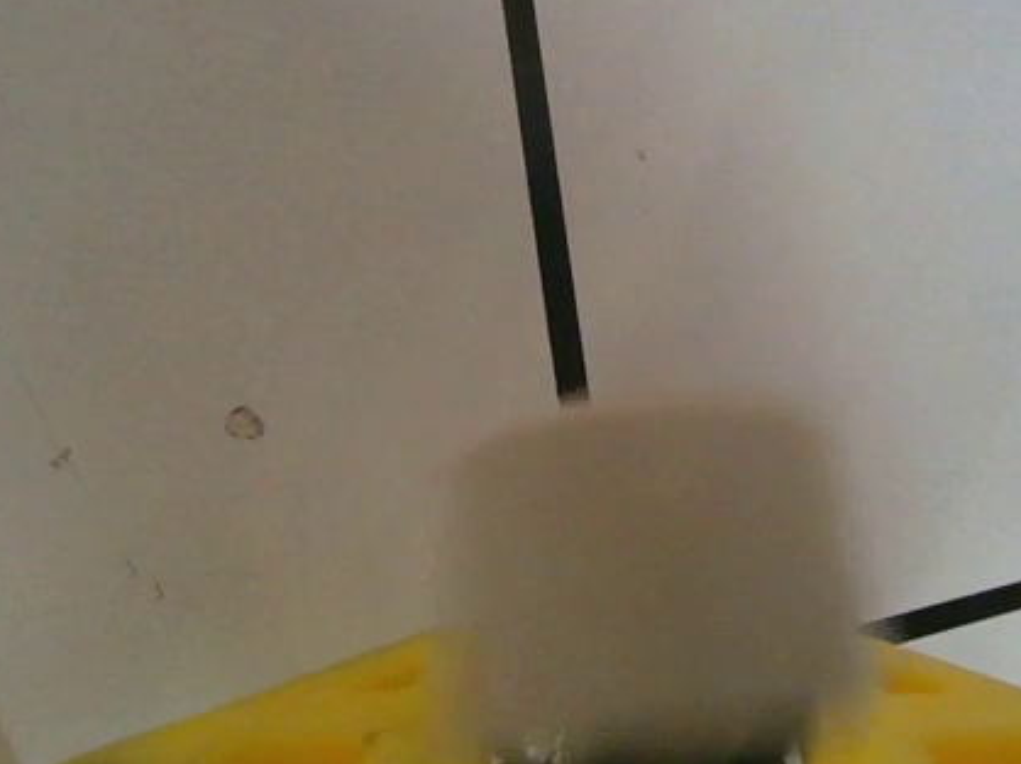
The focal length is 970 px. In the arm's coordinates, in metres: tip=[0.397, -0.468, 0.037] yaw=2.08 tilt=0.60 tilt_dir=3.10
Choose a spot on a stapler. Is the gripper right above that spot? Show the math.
Stapler: at (648, 579)
Where the gripper would land: (644, 679)
Offset right in the image: about -0.010 m
Offset up in the image: about 0.016 m
Image right, in the arm's axes = (cos(yaw), sin(yaw)) = (cos(2.08), sin(2.08)) = (-0.487, 0.873)
Image up, in the arm's axes = (-sin(yaw), cos(yaw)) = (-0.873, -0.487)
Move = offset right * image right + offset up * image up = -0.010 * (-0.487, 0.873) + 0.016 * (-0.873, -0.487) = (-0.009, -0.017) m
Goal = tip + move = (0.397, -0.468) + (-0.009, -0.017) = (0.388, -0.485) m
Distance to move = sqrt((-0.009)^2 + (-0.017)^2) = 0.019 m
Lined up (within 0.02 m)? 0.019 < 0.02, so yes
